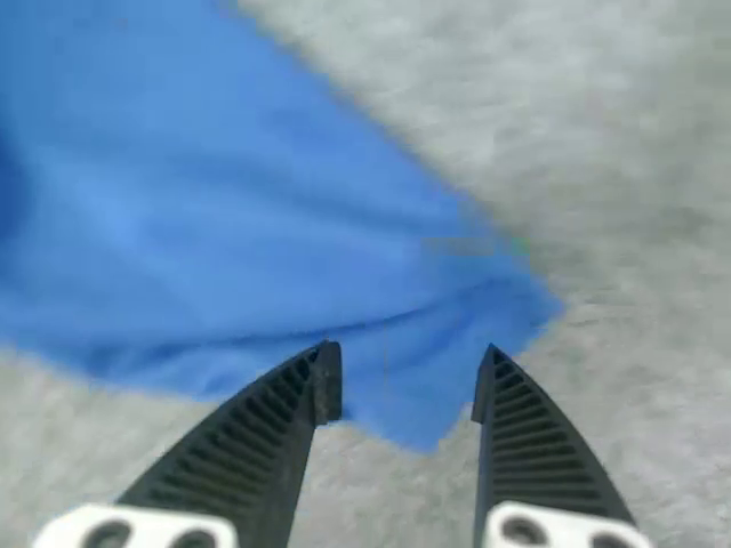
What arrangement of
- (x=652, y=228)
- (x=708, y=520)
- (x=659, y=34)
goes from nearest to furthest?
(x=659, y=34)
(x=652, y=228)
(x=708, y=520)

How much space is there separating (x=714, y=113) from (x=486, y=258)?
0.320 ft

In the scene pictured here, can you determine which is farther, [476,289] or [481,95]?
[476,289]

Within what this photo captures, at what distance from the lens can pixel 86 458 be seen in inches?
9.01

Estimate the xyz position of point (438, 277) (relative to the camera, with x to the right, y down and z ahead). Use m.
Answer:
(0.025, 0.001, 0.206)

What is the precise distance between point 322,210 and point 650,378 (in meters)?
0.159

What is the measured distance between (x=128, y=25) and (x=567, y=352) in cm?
20.5

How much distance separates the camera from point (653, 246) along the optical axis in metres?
0.205

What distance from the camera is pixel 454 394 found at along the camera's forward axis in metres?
0.224

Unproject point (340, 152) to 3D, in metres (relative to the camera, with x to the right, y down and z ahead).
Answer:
(-0.013, -0.045, 0.187)

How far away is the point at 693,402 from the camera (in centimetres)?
23.1

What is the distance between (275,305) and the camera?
0.205 metres

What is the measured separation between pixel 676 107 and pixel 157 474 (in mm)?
201

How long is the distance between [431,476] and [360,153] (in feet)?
0.495

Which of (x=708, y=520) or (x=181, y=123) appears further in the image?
(x=708, y=520)

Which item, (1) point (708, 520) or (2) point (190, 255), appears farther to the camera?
(1) point (708, 520)

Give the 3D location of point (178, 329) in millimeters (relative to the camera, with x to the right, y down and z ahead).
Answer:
(-78, 22, 204)

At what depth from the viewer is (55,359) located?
0.205 metres

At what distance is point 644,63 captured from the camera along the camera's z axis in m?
0.183

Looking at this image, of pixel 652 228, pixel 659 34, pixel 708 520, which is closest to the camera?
pixel 659 34

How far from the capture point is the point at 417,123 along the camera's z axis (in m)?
0.186

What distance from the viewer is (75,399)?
218mm

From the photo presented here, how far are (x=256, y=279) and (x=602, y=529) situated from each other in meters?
0.154
